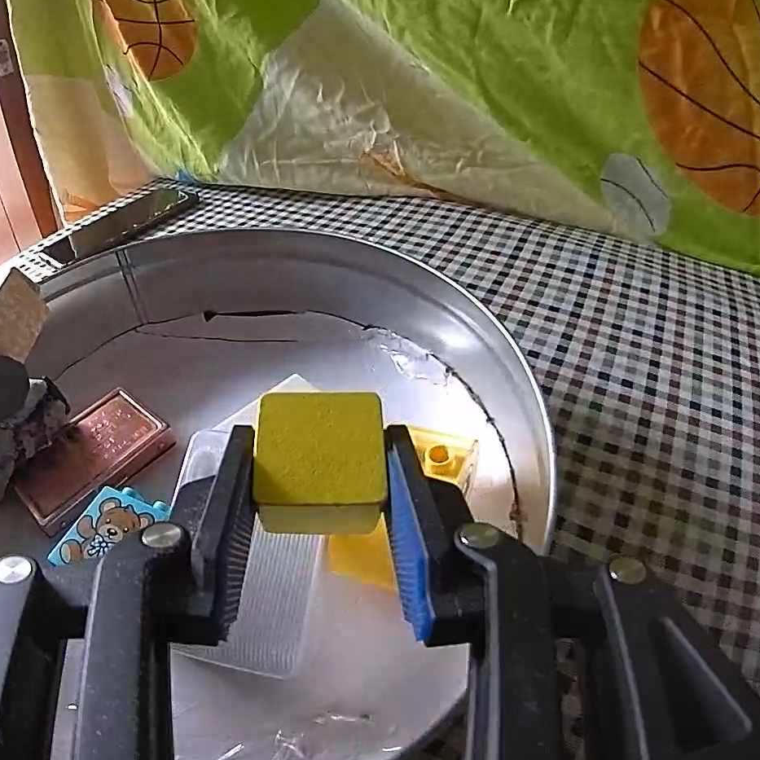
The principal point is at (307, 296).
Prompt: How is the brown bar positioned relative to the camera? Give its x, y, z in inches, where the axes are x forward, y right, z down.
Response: (7.8, -3.6, 2.4)

